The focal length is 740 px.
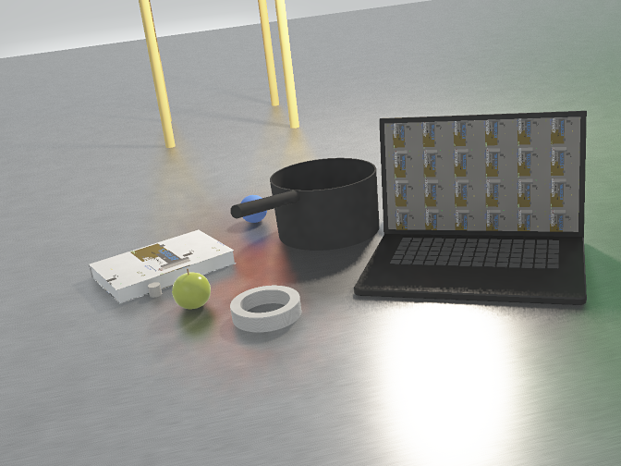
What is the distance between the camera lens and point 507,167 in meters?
1.244

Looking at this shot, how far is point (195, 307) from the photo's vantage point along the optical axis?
115.4 centimetres

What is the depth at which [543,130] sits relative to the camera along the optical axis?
3.977 ft

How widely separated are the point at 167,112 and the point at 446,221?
1134 mm

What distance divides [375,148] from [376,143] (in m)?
0.046

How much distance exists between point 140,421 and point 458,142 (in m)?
0.700

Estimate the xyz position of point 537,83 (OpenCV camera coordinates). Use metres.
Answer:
(0.754, -0.496, 2.457)

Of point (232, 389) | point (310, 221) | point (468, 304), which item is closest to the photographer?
point (232, 389)

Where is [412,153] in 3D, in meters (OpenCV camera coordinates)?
(0.178, -0.138, 1.291)

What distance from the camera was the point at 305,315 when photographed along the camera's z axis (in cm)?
110.6

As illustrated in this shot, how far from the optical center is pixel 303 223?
1322 mm

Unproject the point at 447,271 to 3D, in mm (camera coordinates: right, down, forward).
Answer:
(217, 61, 1166)

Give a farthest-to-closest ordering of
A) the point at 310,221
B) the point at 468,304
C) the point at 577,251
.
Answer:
1. the point at 310,221
2. the point at 577,251
3. the point at 468,304

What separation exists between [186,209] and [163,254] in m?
0.321

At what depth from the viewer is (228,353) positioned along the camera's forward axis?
1.026m

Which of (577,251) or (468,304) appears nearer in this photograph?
(468,304)

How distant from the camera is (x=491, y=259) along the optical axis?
1188mm

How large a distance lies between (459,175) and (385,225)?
16.1 centimetres

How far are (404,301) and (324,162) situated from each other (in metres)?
0.449

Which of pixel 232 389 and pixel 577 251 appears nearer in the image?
pixel 232 389

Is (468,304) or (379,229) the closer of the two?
(468,304)

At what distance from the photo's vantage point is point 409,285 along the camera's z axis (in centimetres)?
113.5

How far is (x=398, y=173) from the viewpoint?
1.306m
